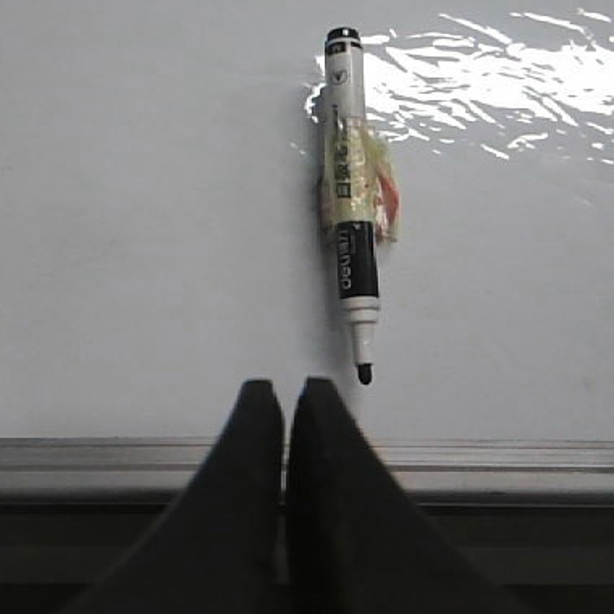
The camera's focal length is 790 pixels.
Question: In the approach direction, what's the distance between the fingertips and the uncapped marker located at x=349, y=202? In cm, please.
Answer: 17.5 cm more.

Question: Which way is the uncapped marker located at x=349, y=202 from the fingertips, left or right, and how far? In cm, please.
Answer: 2.6 cm to the right to line up with the uncapped marker located at x=349, y=202.

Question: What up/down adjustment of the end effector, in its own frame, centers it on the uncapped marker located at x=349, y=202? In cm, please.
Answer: The gripper's vertical error to the uncapped marker located at x=349, y=202, expressed in its own frame, is 2.7 cm down.

